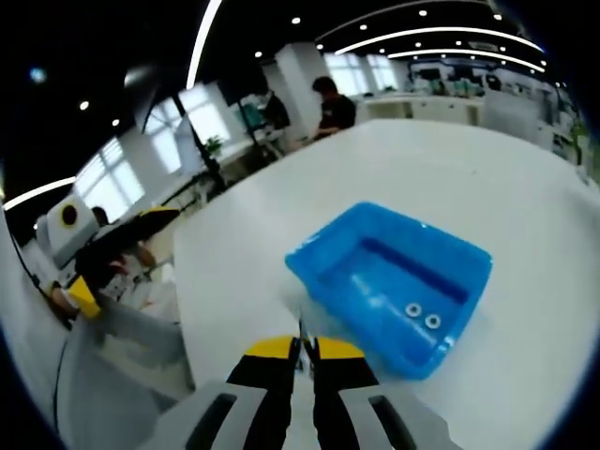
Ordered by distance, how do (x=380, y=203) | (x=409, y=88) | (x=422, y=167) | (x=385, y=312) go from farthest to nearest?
(x=409, y=88) → (x=422, y=167) → (x=380, y=203) → (x=385, y=312)

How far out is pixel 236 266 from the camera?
0.315 m

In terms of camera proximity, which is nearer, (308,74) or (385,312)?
(385,312)

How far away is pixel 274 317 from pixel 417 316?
15.5 cm

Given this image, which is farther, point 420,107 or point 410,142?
point 420,107

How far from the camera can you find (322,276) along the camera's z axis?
0.766 feet

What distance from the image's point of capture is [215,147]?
254.2 centimetres

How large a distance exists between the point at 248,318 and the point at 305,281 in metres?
0.101

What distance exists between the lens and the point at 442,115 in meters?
1.550

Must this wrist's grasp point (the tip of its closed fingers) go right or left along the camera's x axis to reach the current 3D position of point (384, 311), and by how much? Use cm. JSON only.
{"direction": "right", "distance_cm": 7.6}

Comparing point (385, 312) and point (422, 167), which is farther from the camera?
point (422, 167)

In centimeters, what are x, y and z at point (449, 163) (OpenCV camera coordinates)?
(34.2, -17.7, 34.4)

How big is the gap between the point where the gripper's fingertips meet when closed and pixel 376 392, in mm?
81

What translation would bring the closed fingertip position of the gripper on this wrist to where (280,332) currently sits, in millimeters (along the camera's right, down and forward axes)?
(-27, 38, 72)

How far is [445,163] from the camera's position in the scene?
0.350m

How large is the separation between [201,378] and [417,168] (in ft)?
1.756

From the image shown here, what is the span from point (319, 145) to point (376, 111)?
2694 mm

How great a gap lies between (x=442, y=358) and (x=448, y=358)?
0.057 meters

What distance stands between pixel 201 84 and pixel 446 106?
4157mm

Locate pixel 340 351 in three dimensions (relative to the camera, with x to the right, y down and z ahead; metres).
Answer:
(0.018, 0.052, 0.081)

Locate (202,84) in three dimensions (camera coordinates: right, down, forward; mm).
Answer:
(-1977, -3075, 2667)

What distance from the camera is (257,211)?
0.455 m

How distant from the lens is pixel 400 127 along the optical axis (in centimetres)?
67.9

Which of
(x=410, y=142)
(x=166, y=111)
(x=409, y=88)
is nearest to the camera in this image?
(x=410, y=142)

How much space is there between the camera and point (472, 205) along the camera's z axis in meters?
0.229

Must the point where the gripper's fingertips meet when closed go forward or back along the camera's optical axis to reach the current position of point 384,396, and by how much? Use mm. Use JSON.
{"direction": "back", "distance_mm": 80}

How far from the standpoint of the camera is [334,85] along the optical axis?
4.740 ft
